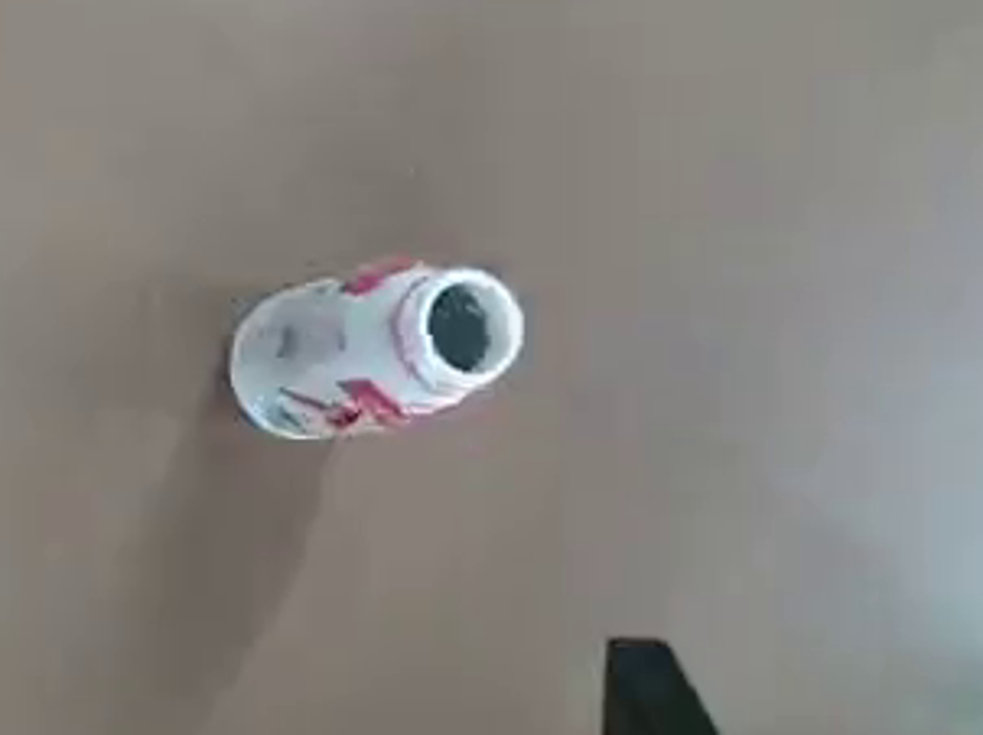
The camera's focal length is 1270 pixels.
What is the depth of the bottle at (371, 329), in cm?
45.5
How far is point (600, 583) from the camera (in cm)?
61.1
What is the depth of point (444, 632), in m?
0.58
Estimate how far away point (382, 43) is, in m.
0.62
